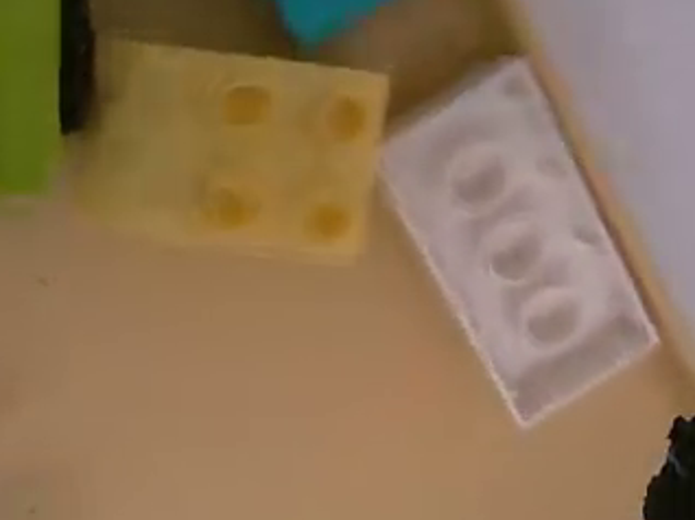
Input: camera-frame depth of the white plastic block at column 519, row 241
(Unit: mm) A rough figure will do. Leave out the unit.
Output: 162
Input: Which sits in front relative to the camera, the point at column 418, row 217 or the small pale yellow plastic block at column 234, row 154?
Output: small pale yellow plastic block at column 234, row 154
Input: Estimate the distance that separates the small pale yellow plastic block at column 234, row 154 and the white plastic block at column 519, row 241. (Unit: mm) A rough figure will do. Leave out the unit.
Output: 58
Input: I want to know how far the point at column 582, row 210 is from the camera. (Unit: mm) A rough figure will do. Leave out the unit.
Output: 163
